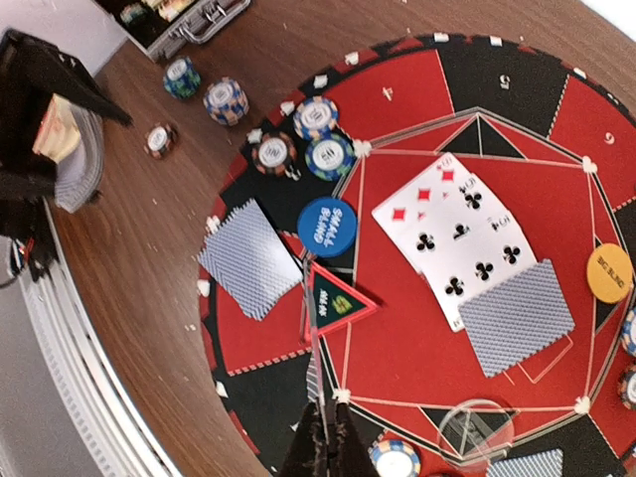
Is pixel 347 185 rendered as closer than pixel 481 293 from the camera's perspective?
No

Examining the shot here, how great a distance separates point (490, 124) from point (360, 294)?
184mm

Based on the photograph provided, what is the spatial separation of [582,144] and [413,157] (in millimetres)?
162

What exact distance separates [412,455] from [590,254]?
0.703ft

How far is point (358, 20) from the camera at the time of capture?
31.9 cm

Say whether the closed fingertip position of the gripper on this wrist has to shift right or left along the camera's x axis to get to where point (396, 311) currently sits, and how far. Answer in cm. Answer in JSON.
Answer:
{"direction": "right", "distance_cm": 5.4}

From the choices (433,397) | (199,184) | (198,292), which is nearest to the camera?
(433,397)

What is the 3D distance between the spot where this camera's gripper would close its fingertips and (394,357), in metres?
0.163

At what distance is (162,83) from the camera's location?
14.81 inches

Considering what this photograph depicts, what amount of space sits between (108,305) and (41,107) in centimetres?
23.6

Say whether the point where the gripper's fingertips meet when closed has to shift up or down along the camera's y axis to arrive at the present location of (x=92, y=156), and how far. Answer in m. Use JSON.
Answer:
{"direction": "up", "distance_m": 0.096}

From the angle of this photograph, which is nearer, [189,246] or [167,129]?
[189,246]

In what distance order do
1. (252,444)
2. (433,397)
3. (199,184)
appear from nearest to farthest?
(433,397)
(252,444)
(199,184)

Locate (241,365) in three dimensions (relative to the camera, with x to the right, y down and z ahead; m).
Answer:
(-0.069, 0.112, 0.270)

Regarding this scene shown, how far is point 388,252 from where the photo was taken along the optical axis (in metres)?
0.260

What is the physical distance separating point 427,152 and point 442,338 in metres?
0.150

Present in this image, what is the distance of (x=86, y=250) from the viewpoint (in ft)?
1.153

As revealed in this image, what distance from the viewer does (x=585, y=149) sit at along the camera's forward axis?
9.11 inches

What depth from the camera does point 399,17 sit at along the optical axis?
1.008 feet

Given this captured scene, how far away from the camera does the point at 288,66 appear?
327 millimetres

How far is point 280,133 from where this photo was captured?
0.295 meters

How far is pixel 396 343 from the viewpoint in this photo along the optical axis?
9.60 inches

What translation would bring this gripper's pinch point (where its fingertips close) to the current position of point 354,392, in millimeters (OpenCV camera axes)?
(23, 68, 151)

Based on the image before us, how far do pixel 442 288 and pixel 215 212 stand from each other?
0.212 meters

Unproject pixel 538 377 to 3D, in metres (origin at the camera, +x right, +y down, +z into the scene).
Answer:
(0.167, 0.110, 0.209)

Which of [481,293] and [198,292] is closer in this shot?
[481,293]

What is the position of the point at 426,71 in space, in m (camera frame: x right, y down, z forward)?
(0.099, -0.156, 0.284)
